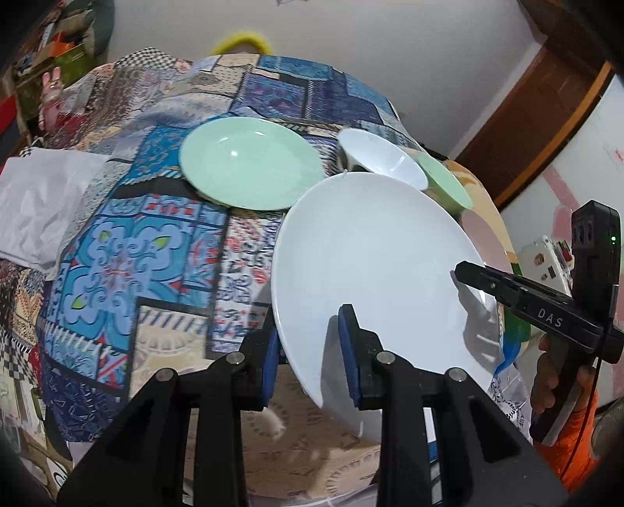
Input: So how far away from us is the pink bowl in this picture? A rough figure will do. Use a full sentence.
Output: Looking through the camera, the pink bowl is about 34 cm away.
